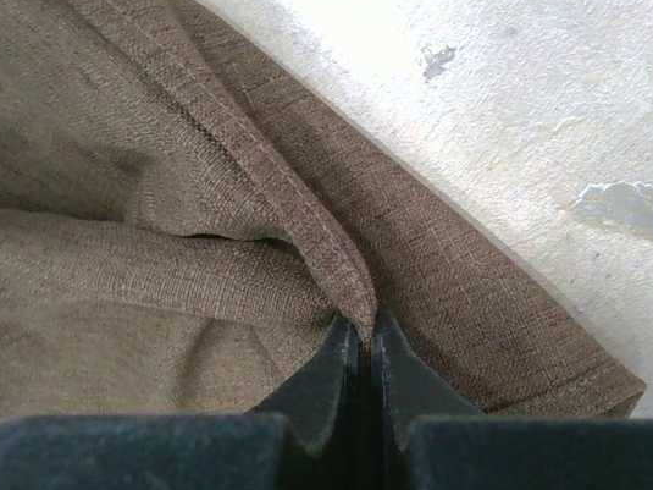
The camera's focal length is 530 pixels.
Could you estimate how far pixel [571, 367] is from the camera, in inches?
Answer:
Roughly 5.6 in
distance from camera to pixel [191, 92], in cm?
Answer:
Roughly 14.2 cm
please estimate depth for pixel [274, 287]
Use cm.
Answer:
Roughly 15.3 cm
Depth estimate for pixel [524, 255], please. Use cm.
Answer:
Roughly 14.6 cm
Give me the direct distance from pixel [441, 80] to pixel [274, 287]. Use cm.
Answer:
Roughly 7.4 cm
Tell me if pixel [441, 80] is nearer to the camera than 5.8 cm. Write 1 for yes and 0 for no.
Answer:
0
